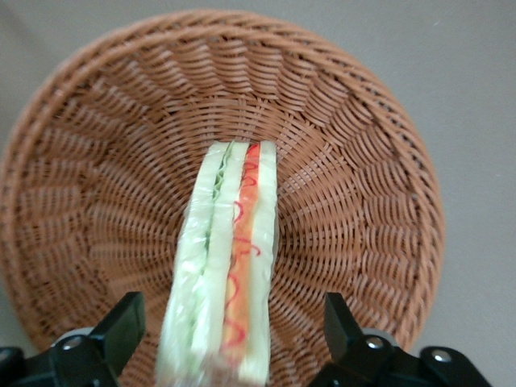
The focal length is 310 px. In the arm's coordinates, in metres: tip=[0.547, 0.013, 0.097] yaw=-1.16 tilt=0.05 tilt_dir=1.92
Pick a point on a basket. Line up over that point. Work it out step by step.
Basket: pixel (97, 161)
Spot straight below the gripper: (237, 297)
Error right in the picture ≈ -0.114 m
Error up in the picture ≈ 0.068 m
Picture right, in the arm's axes = (cos(yaw), sin(yaw)) = (cos(-1.16), sin(-1.16)) = (0.399, -0.917)
Picture up, in the arm's axes = (-sin(yaw), cos(yaw)) = (0.917, 0.399)
Move = error right × picture right + error up × picture up = -0.114 × (0.399, -0.917) + 0.068 × (0.917, 0.399) = (0.017, 0.132) m
Goal = tip + move = (0.547, 0.013) + (0.017, 0.132) = (0.564, 0.145) m
Length of the move = √(0.017² + 0.132²) = 0.133 m
Already lined up (within 0.02 m)? 0.133 ≥ 0.02, so no
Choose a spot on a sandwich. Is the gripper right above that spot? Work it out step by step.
Sandwich: pixel (235, 258)
Spot straight below the gripper: (237, 297)
Error right in the picture ≈ 0.000 m
Error up in the picture ≈ 0.022 m
Picture right, in the arm's axes = (cos(yaw), sin(yaw)) = (cos(-1.16), sin(-1.16)) = (0.399, -0.917)
Picture up, in the arm's axes = (-sin(yaw), cos(yaw)) = (0.917, 0.399)
Move = error right × picture right + error up × picture up = 0.000 × (0.399, -0.917) + 0.022 × (0.917, 0.399) = (0.020, 0.009) m
Goal = tip + move = (0.547, 0.013) + (0.020, 0.009) = (0.567, 0.022) m
Length of the move = √(0.020² + 0.009²) = 0.022 m
Lined up (within 0.02 m)? 0.022 ≥ 0.02, so no
